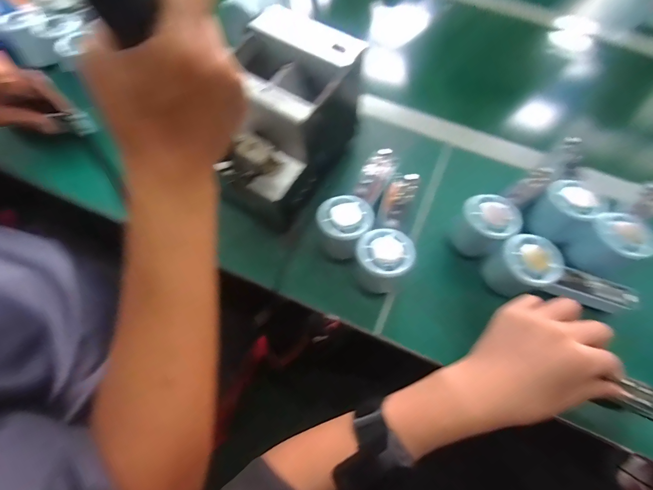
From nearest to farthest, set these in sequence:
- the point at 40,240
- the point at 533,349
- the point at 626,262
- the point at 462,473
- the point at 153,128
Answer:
the point at 153,128, the point at 533,349, the point at 626,262, the point at 40,240, the point at 462,473

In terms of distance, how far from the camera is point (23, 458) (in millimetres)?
186

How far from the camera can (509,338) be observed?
0.295 meters

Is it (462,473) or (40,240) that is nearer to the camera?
(40,240)

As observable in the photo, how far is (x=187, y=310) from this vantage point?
0.241 meters

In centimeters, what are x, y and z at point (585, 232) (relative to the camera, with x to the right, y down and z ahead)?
(29.2, -1.5, 37.3)

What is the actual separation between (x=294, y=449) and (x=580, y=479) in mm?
366

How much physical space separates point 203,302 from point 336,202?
187mm

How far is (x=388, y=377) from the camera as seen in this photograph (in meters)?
0.537

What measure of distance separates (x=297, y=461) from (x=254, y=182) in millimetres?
287

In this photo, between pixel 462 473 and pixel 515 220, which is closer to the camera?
pixel 515 220

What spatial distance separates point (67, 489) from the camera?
195 mm

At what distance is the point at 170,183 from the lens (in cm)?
22.3

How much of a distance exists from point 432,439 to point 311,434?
0.409 ft

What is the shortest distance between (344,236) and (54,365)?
306 mm

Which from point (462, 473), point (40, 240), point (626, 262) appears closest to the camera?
point (626, 262)

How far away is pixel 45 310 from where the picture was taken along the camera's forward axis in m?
0.343

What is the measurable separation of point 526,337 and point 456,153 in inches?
11.18

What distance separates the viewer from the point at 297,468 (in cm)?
31.8

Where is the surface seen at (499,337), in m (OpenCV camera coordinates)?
(0.156, 0.084, 0.299)

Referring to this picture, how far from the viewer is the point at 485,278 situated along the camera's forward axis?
41.0 cm

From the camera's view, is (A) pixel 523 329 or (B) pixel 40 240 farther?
(B) pixel 40 240

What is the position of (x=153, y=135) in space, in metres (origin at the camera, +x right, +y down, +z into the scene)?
(-0.109, -0.069, 0.209)
